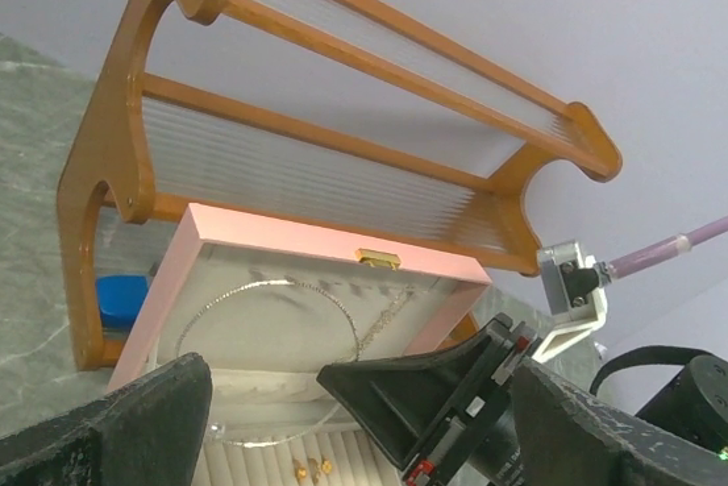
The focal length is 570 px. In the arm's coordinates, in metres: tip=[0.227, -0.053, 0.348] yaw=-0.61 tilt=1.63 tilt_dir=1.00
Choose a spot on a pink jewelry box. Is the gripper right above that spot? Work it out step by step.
Pink jewelry box: at (266, 291)
Spot straight below the gripper: below the picture
Gap right in the picture ≈ 0.027 m
Gap up in the picture ≈ 0.157 m
Picture right, in the arm's axes = (cos(yaw), sin(yaw)) = (cos(-0.61), sin(-0.61)) = (0.820, -0.573)
Picture up, in the arm's axes = (-sin(yaw), cos(yaw)) = (0.573, 0.820)
Move = gap right × picture right + gap up × picture up = 0.027 × (0.820, -0.573) + 0.157 × (0.573, 0.820) = (0.112, 0.113) m
New position = tip + move = (0.227, -0.053) + (0.112, 0.113) = (0.339, 0.060) m
Length of the move = √(0.112² + 0.113²) = 0.159 m
Lined up (within 0.02 m)? 0.159 ≥ 0.02, so no
